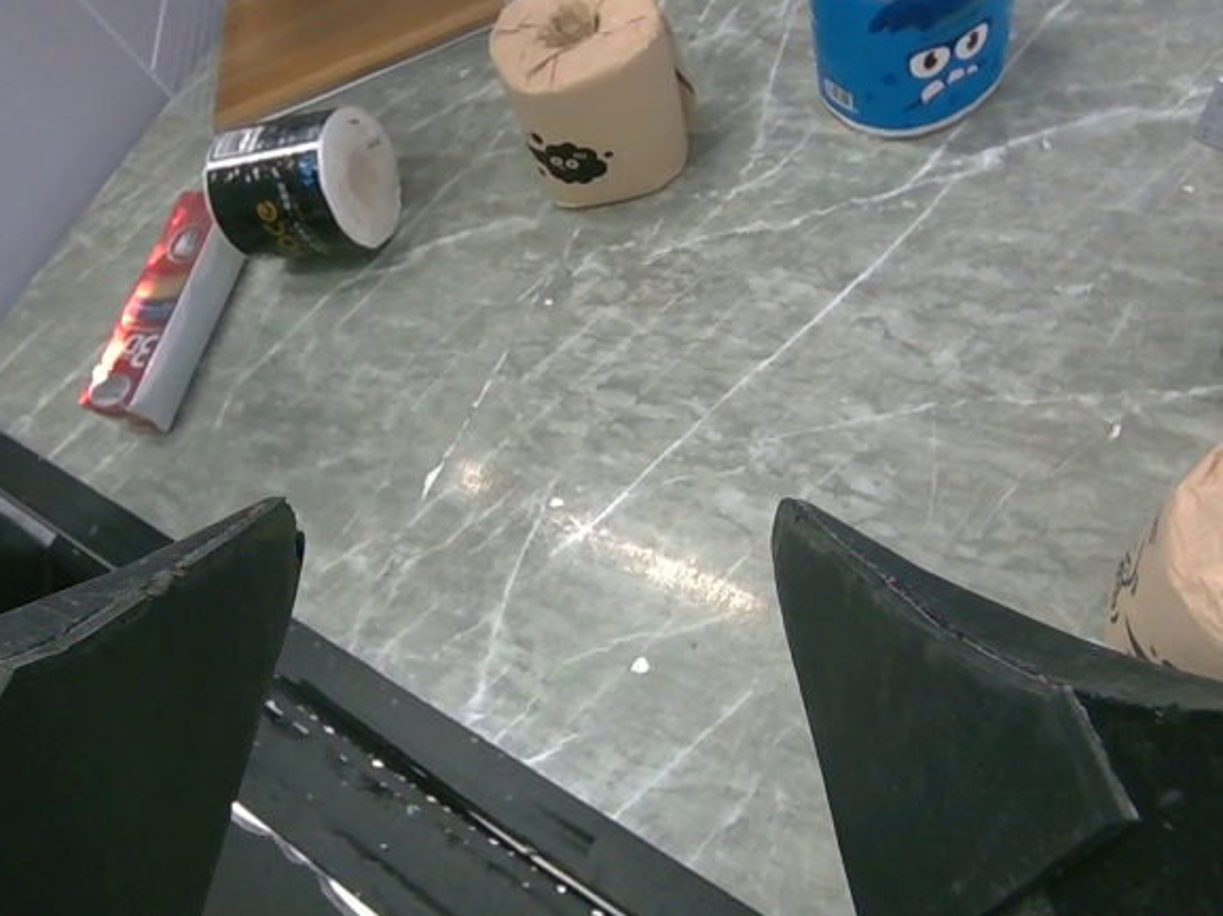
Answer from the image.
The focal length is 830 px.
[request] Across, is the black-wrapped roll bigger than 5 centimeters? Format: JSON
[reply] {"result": true}
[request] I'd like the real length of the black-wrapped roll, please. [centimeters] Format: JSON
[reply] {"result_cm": 13.2}
